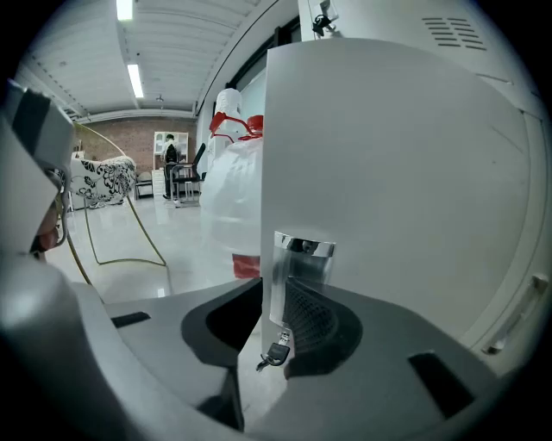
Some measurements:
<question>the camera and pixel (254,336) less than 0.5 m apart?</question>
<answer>yep</answer>
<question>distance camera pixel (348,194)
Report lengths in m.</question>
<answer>0.097 m</answer>
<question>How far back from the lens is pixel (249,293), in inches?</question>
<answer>3.5 in</answer>
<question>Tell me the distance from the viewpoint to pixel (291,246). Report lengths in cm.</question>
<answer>10.9 cm</answer>
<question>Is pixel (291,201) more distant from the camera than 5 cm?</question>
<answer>yep</answer>
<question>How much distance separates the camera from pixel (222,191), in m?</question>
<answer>0.201 m</answer>
